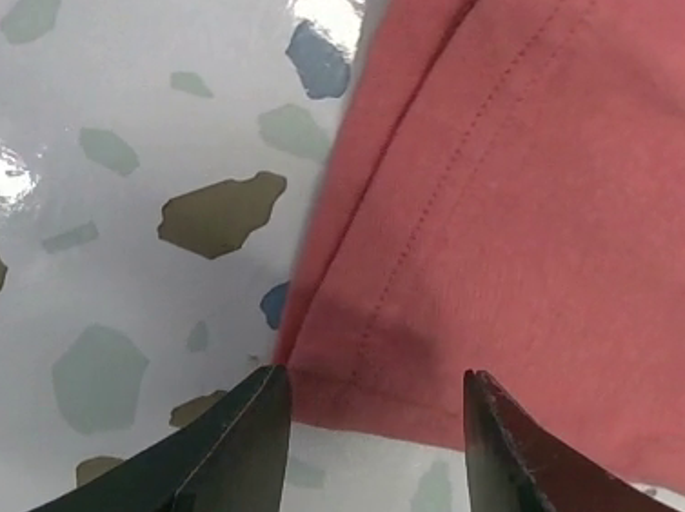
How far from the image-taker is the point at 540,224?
161 mm

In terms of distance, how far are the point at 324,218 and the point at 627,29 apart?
75 millimetres

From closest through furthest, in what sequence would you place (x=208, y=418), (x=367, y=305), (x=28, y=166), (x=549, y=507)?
1. (x=549, y=507)
2. (x=208, y=418)
3. (x=28, y=166)
4. (x=367, y=305)

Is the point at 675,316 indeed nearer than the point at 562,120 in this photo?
No

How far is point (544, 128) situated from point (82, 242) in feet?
0.324

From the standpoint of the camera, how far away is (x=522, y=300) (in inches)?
6.52

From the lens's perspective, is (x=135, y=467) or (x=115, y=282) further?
(x=115, y=282)

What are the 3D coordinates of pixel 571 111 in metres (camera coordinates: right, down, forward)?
(0.051, -0.032, 0.153)

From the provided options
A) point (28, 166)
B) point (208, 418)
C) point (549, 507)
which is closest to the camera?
point (549, 507)

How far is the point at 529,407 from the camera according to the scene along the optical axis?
0.174m

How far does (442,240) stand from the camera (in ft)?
0.515

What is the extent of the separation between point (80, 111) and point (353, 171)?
5.3 centimetres

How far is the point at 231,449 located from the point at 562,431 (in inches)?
4.24

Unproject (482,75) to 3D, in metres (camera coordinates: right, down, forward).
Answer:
(0.029, -0.038, 0.146)

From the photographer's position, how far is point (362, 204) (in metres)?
0.151

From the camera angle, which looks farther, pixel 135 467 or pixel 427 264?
pixel 427 264

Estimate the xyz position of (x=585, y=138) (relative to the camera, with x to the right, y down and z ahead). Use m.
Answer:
(0.055, -0.026, 0.156)

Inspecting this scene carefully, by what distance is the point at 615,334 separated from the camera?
17.4 cm

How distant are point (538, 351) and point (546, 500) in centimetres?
9.6

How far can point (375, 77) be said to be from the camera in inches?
5.69

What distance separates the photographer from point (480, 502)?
109 millimetres

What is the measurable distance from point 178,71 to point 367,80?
0.120ft

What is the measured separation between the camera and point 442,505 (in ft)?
0.580
